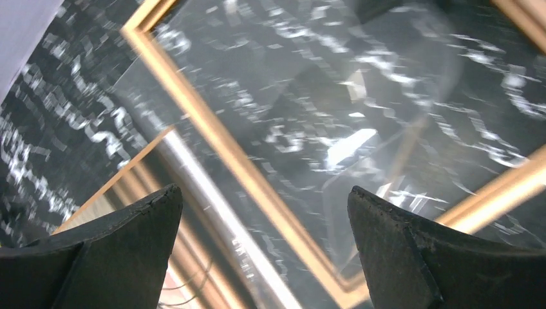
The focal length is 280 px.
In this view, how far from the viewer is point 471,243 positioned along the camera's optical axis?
7.3 centimetres

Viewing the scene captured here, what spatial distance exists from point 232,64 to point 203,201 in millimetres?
175

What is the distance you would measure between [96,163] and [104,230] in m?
0.371

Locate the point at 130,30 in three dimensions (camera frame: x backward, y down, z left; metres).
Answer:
(-0.351, -0.161, 0.175)

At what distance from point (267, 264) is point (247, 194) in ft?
0.294

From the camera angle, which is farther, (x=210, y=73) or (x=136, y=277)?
(x=210, y=73)

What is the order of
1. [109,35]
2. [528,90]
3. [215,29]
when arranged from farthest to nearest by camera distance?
[109,35], [215,29], [528,90]

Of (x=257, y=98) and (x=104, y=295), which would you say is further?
(x=257, y=98)

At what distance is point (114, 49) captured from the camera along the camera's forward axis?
14.92 inches

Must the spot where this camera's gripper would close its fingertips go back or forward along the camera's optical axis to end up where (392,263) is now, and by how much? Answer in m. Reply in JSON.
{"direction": "back", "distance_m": 0.053}

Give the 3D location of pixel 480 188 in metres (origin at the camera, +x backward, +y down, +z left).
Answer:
(-0.284, 0.033, -0.219)

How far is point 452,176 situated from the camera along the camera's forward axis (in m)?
0.289

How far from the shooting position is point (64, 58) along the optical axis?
401 mm

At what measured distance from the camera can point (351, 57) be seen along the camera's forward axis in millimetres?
306

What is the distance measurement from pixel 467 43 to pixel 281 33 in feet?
0.635

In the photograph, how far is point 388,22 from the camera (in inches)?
11.61

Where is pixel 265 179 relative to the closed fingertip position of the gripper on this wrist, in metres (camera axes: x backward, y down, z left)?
(-0.189, 0.010, 0.000)

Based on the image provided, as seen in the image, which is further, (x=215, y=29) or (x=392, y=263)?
(x=215, y=29)

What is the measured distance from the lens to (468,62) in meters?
0.279

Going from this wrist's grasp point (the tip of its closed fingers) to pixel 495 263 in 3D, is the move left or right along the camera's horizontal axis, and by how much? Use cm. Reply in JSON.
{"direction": "right", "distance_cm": 4.6}

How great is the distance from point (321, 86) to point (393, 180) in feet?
0.431

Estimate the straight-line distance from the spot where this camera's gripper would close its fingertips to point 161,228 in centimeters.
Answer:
5.4

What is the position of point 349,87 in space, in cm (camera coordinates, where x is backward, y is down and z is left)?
(-30.9, -7.7, -9.0)

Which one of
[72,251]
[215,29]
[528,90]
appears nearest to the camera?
[72,251]

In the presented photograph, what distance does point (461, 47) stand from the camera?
28.0 centimetres

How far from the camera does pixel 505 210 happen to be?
0.918 ft

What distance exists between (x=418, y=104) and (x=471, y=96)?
50mm
